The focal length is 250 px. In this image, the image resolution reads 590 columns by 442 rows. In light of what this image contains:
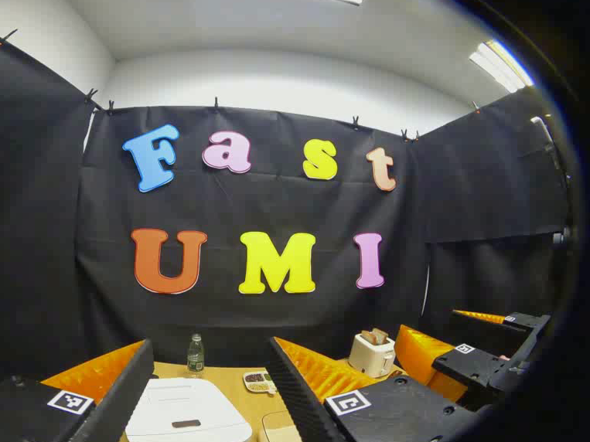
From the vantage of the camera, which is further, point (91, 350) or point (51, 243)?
point (91, 350)

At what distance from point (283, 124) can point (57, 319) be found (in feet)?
4.519

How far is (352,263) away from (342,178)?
439mm

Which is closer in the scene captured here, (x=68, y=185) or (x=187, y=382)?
(x=187, y=382)

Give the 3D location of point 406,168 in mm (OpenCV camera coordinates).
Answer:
(620, -313, 1217)

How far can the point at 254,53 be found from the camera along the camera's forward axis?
5.552 ft

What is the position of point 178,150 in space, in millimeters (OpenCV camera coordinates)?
(-486, -362, 947)

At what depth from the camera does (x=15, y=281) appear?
1.183ft

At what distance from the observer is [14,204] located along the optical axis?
1.254 feet

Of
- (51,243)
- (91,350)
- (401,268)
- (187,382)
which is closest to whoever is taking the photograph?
(187,382)

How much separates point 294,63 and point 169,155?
146.9 centimetres

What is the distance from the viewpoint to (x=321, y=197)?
111.1 centimetres

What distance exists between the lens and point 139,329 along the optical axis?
0.744 meters

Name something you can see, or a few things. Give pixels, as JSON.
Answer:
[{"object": "water bottle", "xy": [195, 355]}, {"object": "white rice cooker", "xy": [187, 425]}]

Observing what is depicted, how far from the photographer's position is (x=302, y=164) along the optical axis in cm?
110.9

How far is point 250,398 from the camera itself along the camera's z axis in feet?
1.847

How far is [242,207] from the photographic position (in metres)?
0.994

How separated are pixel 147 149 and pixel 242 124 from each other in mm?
459
